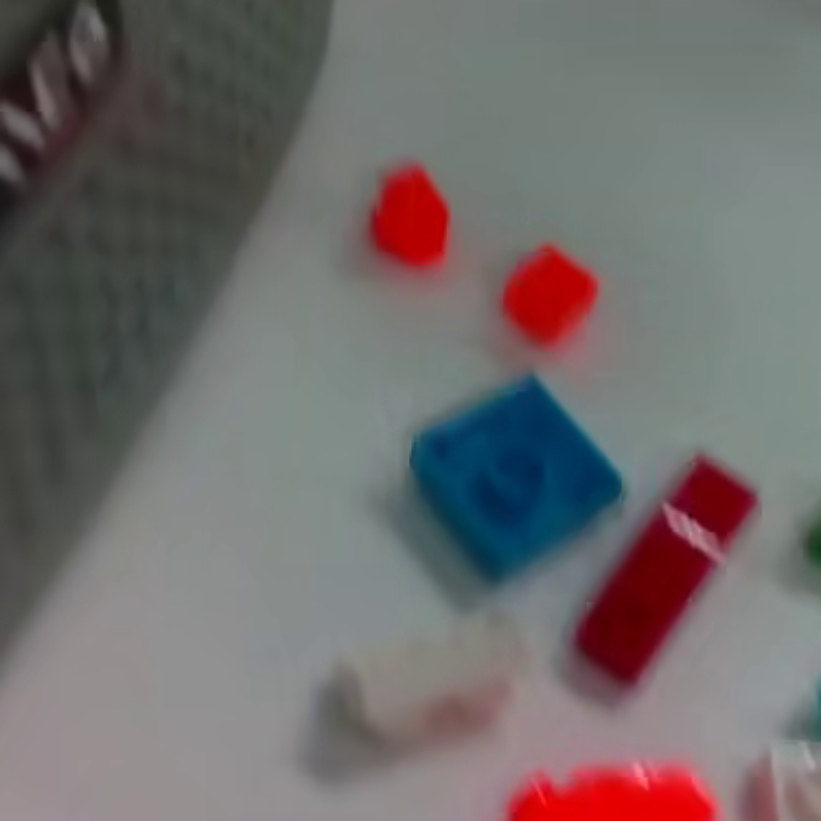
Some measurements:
<question>Looking at the blue block at (509, 471), how wide is it?</question>
<answer>1.3 inches</answer>
<question>Between the small white block at (441, 686) and the blue block at (509, 471), which is further from where the shot was taken?</question>
<answer>the blue block</answer>
<question>Length of the small white block at (441, 686)?</question>
<answer>1.2 inches</answer>
